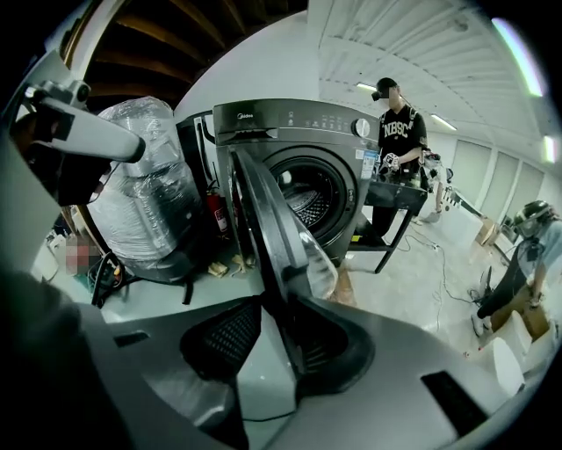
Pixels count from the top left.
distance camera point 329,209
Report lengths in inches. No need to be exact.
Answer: I'd say 24 in.
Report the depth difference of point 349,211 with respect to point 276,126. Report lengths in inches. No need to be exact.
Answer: About 8 in further away.
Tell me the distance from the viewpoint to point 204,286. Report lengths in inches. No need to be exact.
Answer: Point 204,286 sits about 28 in away.
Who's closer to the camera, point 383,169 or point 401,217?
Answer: Point 383,169 is closer.
